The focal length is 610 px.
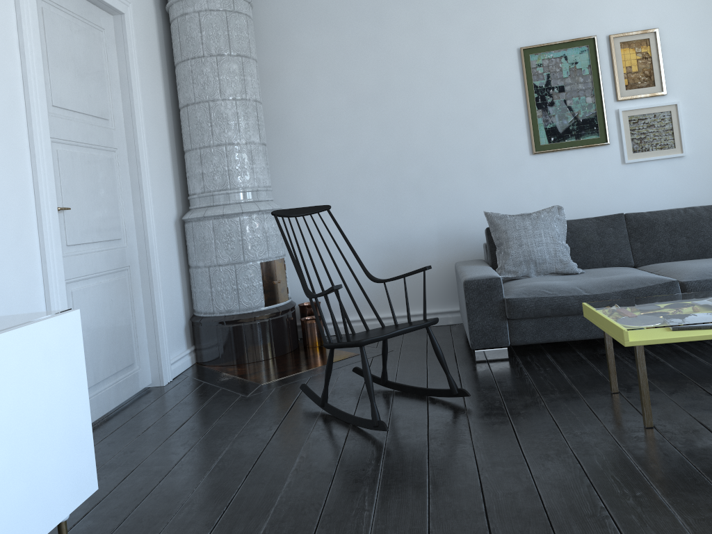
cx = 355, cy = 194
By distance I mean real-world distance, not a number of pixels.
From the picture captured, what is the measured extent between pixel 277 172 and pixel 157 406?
2.04 metres

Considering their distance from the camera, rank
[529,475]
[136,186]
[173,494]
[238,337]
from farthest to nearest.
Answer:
1. [238,337]
2. [136,186]
3. [173,494]
4. [529,475]

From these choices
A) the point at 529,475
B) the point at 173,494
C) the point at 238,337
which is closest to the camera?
the point at 529,475

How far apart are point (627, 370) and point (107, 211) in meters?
2.94

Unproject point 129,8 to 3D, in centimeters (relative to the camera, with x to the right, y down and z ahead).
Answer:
(-146, -119, 394)

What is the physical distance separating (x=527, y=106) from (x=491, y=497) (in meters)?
3.24

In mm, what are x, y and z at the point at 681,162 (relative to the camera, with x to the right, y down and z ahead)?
(2395, -233, 4502)

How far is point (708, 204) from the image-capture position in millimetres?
4477

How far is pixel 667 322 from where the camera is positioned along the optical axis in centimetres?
891

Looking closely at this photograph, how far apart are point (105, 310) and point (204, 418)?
33.4 inches

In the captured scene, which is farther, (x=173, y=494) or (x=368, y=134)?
(x=368, y=134)

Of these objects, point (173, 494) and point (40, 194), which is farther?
point (40, 194)

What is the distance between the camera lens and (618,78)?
4548mm

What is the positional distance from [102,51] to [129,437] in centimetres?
222

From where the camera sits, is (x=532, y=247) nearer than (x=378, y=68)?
Yes

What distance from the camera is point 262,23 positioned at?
4.87 meters

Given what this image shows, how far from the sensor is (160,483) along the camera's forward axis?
2.35 meters

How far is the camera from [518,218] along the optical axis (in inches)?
161

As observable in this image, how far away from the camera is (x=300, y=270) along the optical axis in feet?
10.3

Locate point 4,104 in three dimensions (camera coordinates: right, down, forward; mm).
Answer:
(-1534, -390, 2672)

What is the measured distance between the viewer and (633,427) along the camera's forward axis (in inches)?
93.2

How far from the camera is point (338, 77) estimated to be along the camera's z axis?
4795mm

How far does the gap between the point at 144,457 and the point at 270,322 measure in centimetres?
164
